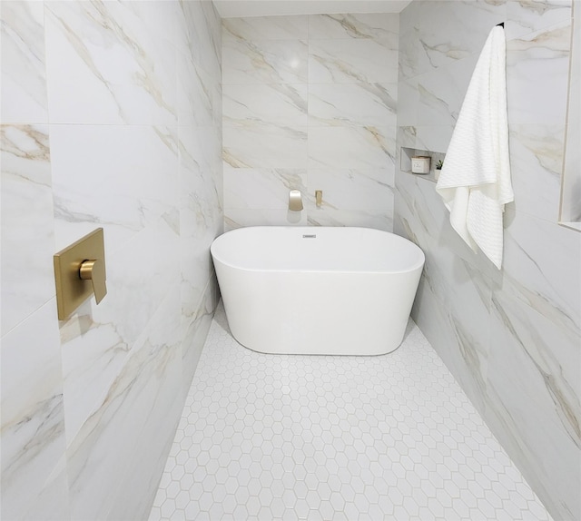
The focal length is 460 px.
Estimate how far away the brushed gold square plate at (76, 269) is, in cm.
101.4
